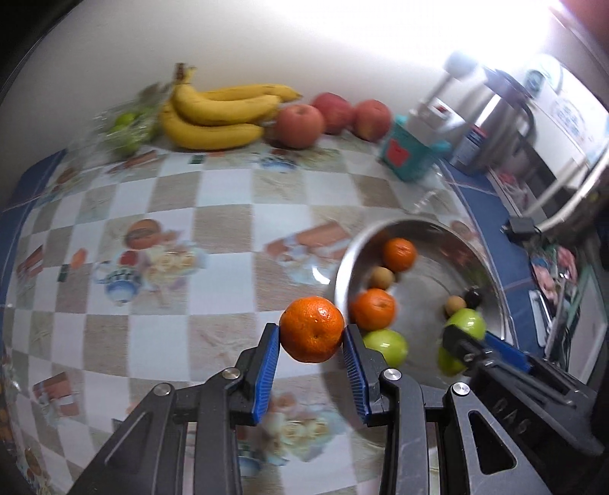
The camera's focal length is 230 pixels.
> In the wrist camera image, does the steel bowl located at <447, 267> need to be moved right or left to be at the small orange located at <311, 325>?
Left.
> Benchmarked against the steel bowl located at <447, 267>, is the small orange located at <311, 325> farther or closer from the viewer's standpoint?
Closer.
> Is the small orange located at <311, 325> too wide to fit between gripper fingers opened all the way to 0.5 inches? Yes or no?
Yes.
